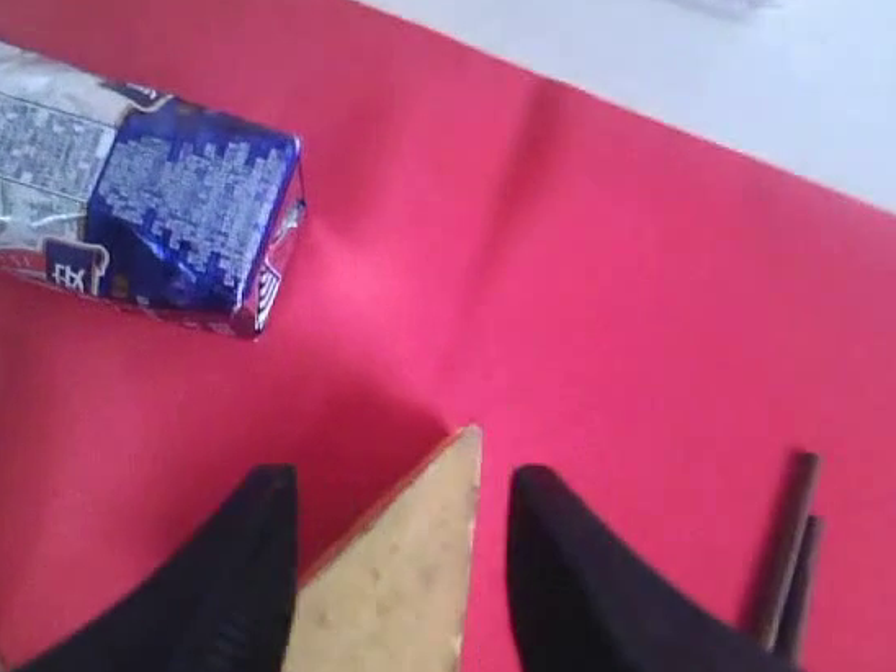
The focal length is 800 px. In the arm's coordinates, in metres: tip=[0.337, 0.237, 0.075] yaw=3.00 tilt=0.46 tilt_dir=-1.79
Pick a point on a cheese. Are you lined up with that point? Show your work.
Cheese: at (385, 610)
Going straight down, the gripper lands at: (384, 462)
Offset right in the image ≈ -0.001 m
Offset up in the image ≈ -0.027 m
Image right, in the arm's axes = (cos(yaw), sin(yaw)) = (cos(3.00), sin(3.00)) = (-0.990, 0.141)
Image up, in the arm's axes = (-sin(yaw), cos(yaw)) = (-0.141, -0.990)
Move = offset right × image right + offset up × image up = -0.001 × (-0.990, 0.141) + (-0.027) × (-0.141, -0.990) = (0.005, 0.027) m
New position = tip + move = (0.337, 0.237) + (0.005, 0.027) = (0.342, 0.264) m
Length of the move = √(0.005² + 0.027²) = 0.027 m
Lined up (within 0.02 m)? 0.027 ≥ 0.02, so no
